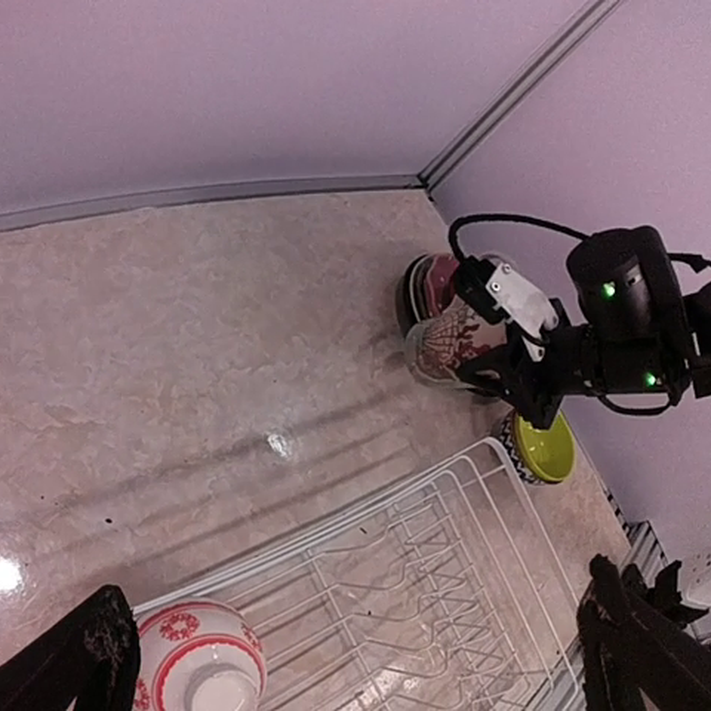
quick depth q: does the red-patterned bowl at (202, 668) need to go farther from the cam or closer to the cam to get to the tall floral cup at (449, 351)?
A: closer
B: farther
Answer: B
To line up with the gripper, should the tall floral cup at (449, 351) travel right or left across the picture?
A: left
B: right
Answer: A
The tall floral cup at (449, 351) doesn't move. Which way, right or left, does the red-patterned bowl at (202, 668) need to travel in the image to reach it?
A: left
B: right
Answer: B
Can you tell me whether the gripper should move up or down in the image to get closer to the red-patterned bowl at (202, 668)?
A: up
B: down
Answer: B
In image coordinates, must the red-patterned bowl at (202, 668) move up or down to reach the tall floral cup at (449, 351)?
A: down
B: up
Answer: B
